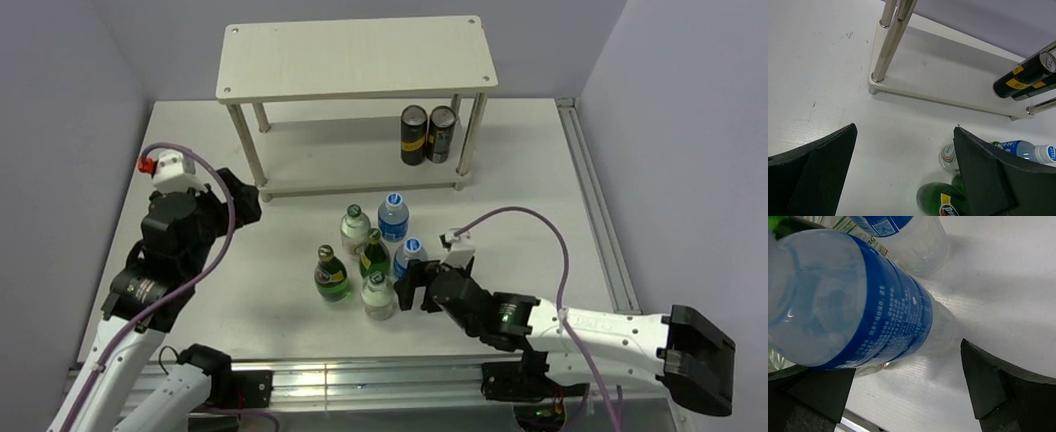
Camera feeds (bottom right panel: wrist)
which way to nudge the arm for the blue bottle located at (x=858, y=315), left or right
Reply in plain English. It's left for the blue bottle located at (x=858, y=315).
